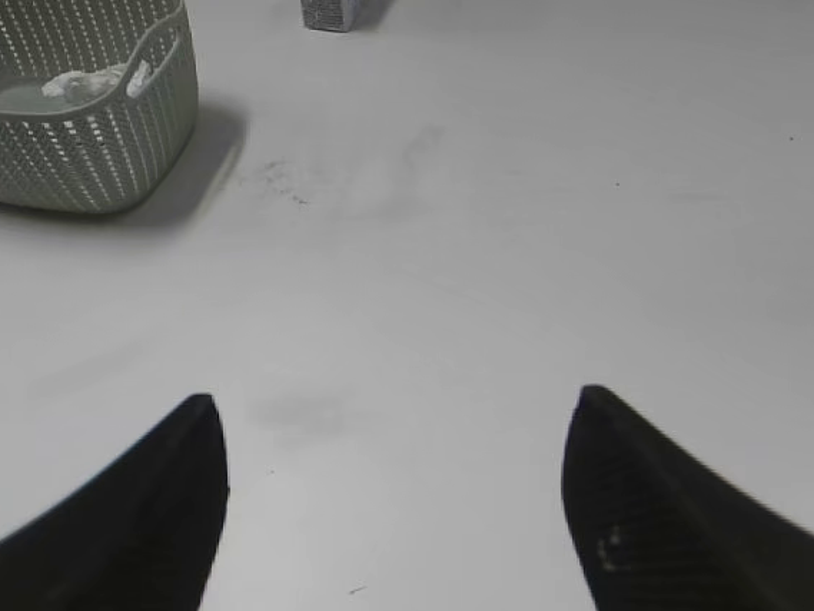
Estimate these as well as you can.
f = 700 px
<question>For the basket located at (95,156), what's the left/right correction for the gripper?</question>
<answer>left 0.171 metres</answer>
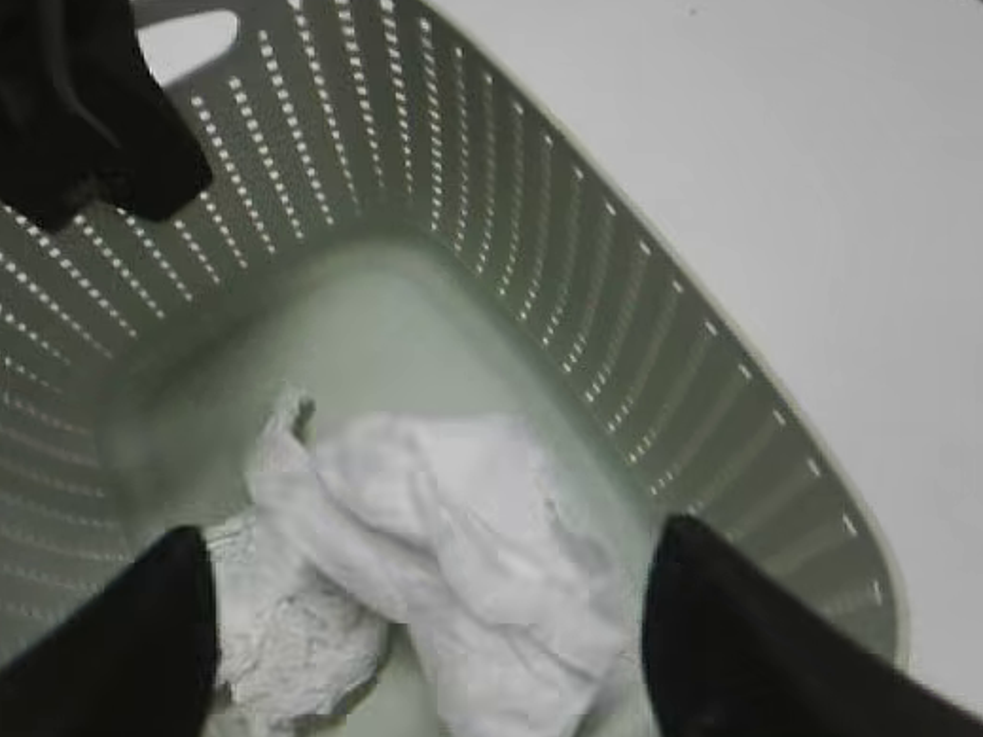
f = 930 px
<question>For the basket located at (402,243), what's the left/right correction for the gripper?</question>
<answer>left 0.007 metres</answer>
